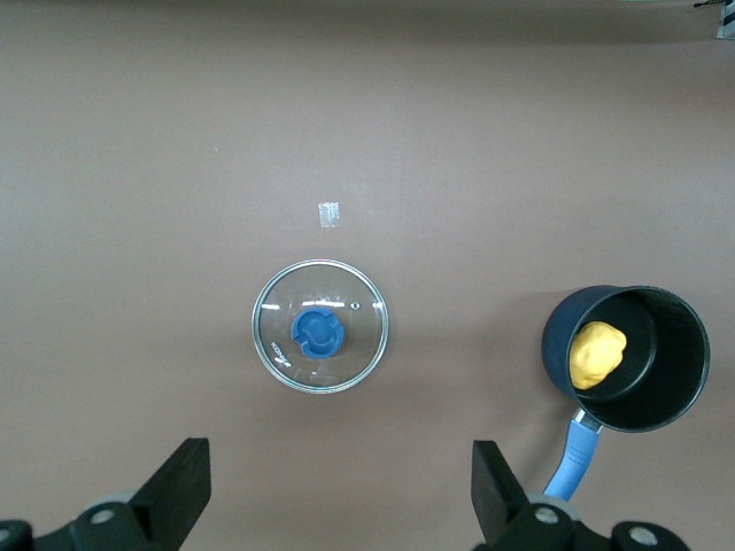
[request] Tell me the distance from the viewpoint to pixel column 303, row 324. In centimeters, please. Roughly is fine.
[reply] About 52 centimeters from the camera.
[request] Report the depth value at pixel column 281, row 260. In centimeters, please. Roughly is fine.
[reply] The depth is 56 centimeters.
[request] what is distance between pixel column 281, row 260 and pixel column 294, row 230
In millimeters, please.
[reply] About 41 millimeters apart.
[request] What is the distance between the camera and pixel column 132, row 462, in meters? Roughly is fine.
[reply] 0.57 meters, roughly.
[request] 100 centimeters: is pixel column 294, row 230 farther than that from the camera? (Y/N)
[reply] N
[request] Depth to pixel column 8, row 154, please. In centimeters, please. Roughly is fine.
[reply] Maybe 54 centimeters.
